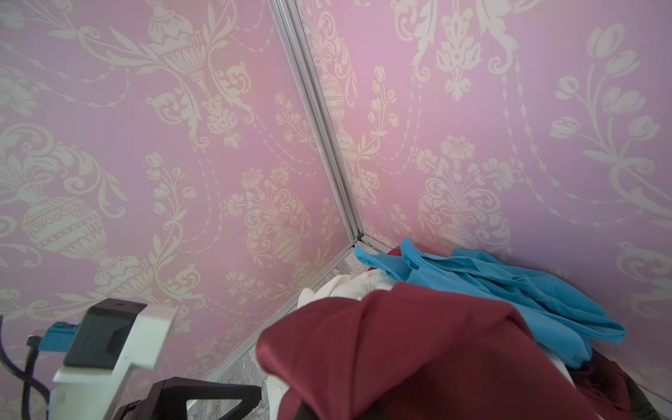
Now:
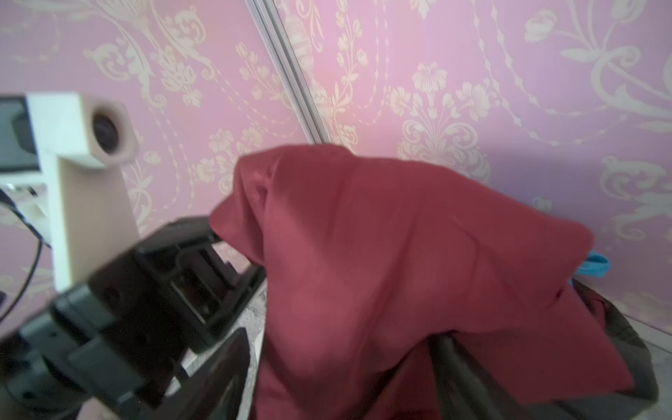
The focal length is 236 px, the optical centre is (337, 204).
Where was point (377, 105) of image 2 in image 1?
[403, 160]
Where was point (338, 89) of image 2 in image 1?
[365, 139]
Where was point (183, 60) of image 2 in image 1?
[229, 107]
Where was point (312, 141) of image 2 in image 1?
[333, 181]
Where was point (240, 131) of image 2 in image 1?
[270, 169]
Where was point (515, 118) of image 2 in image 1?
[538, 195]
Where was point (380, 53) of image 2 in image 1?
[412, 120]
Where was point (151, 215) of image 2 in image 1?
[180, 246]
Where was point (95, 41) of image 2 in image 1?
[157, 90]
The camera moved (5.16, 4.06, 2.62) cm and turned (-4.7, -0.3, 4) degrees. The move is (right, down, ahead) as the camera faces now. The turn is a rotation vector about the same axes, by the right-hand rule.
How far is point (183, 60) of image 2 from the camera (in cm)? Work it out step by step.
Same point in image 1: (229, 107)
Lens distortion: small, but non-square pixels can throw off triangulation
Estimated depth ≈ 42.0 cm
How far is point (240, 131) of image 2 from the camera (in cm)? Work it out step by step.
Same point in image 1: (270, 169)
Lens distortion: small
With the camera's turn undone = (270, 169) rotated by (4.7, 0.3, -4) degrees = (267, 154)
Parallax in x = 267 - 240 = 27 px
Pixels from centre = 267 - 337 = -70 px
Depth = (focal length × move right - pixels from centre × move ahead) / parallax = (236 × 5.16 - (-70) × 2.62) / 27 = (1217.76 - (-183.4)) / 27 = 1401.16 / 27 = 51.9 cm
